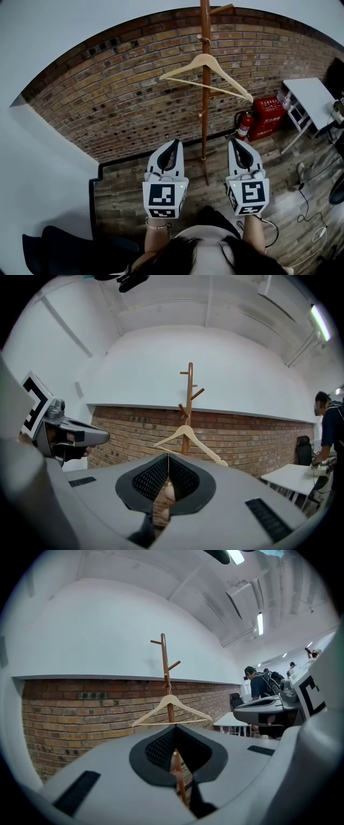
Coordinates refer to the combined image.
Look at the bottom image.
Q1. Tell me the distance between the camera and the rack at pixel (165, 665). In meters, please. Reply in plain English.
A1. Depth: 0.497 m.

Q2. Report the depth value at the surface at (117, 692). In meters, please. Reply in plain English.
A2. Close to 0.566 m.

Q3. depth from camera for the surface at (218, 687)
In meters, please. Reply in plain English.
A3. Maybe 1.542 m.

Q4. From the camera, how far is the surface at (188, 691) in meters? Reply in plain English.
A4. Depth: 1.004 m.

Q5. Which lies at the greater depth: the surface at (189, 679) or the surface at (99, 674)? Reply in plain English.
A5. The surface at (189, 679) is the farther one.

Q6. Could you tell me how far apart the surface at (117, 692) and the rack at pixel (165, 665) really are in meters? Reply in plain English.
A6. Estimated: 0.436 m.

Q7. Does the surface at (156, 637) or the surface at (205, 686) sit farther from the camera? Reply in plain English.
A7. Looks like the surface at (205, 686).

